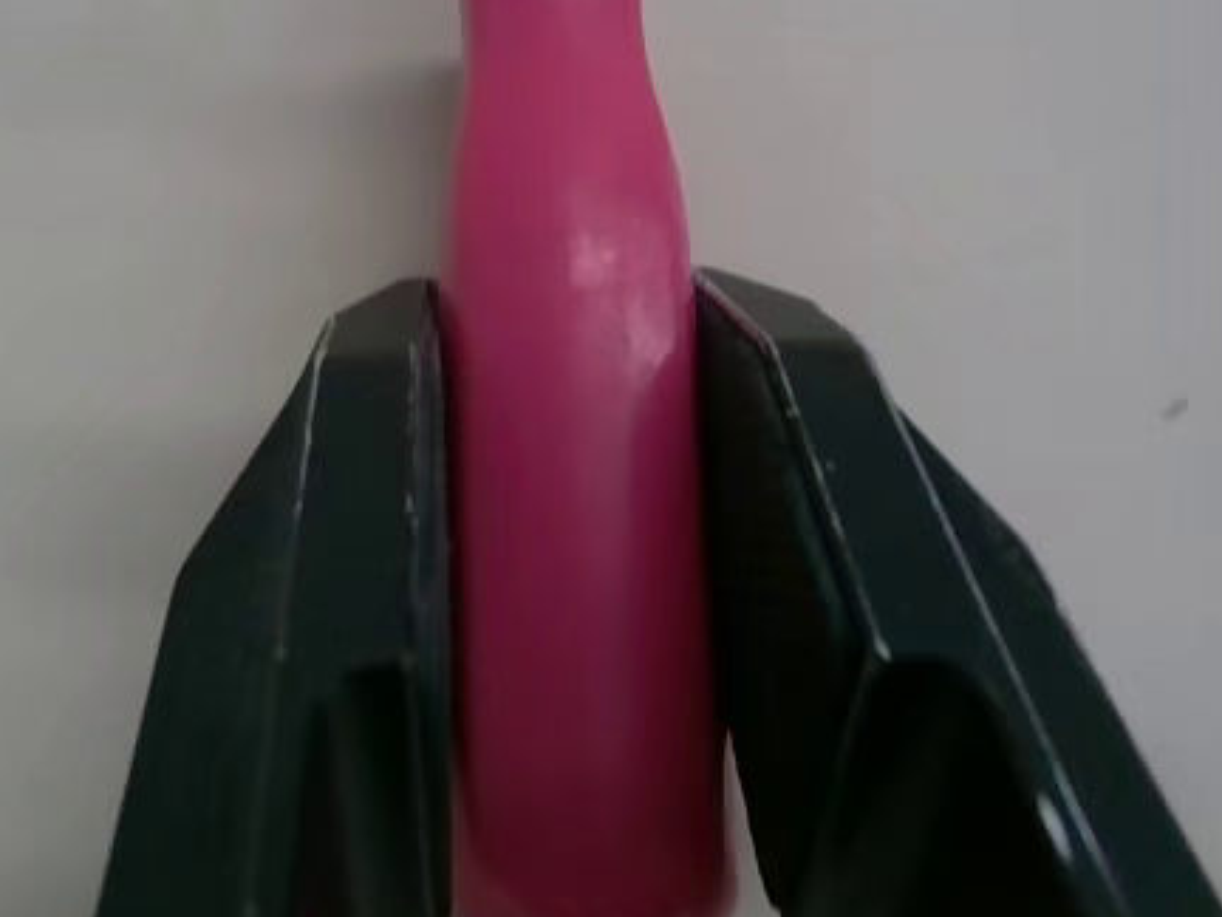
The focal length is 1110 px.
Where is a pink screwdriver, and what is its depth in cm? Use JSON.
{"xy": [595, 847], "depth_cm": 7.1}
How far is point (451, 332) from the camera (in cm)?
8.6
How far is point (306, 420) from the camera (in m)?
0.069
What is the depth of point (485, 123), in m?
0.093
